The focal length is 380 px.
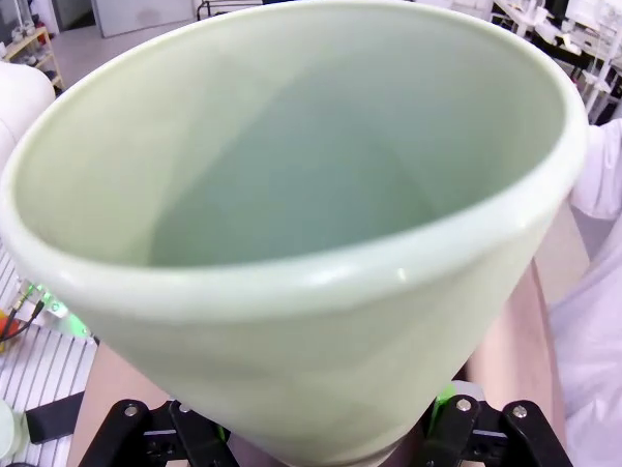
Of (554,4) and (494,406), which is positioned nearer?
(494,406)

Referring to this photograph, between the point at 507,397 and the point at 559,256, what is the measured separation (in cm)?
159.2

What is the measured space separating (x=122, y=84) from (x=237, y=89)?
36mm

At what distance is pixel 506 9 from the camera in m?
2.13

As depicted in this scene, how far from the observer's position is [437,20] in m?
0.08

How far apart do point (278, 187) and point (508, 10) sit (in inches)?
113.82

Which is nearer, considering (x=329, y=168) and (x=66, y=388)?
(x=329, y=168)

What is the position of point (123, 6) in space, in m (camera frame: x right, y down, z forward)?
(-1.982, -2.386, 3.099)

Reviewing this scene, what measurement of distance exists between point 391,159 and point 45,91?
0.55 metres

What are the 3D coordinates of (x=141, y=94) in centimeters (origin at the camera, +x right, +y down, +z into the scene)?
(-4.8, -4.0, 9.5)

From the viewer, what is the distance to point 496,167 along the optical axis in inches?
3.18

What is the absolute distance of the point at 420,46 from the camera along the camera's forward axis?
89mm

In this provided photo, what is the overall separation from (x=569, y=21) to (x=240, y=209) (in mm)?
2841

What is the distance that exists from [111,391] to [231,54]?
1.367ft

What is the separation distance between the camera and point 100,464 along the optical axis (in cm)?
6.6

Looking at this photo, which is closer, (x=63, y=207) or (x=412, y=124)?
(x=63, y=207)

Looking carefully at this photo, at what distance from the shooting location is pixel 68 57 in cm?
303.4

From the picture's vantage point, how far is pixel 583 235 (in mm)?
1699

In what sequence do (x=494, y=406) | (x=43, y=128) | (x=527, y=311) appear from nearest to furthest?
(x=43, y=128)
(x=494, y=406)
(x=527, y=311)

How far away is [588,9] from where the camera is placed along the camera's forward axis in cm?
157.4

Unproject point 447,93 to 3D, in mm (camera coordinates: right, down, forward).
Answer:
(35, -37, 89)

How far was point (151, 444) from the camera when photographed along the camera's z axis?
8.6 centimetres

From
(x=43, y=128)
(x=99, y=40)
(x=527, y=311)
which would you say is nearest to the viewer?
(x=43, y=128)
